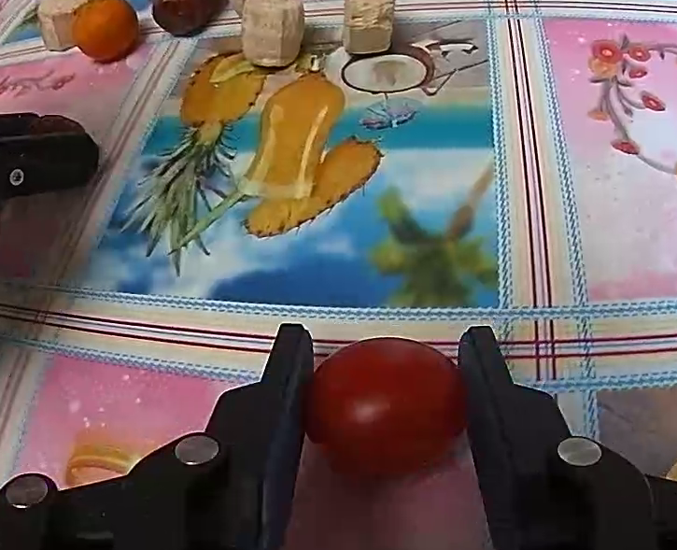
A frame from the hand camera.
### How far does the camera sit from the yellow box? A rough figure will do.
This image doesn't seem to have a yellow box in it.

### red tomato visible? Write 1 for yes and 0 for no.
1

